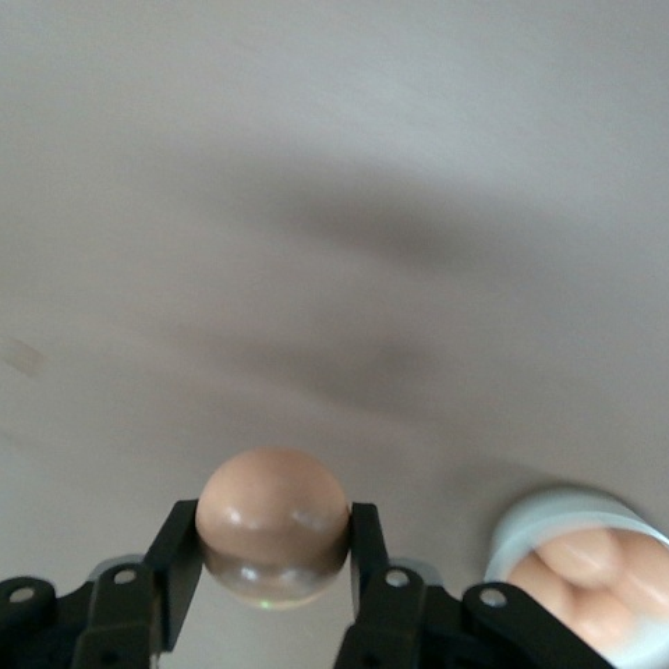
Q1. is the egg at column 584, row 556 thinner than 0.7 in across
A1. no

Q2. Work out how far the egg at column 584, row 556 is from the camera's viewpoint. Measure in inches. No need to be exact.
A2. 12 in

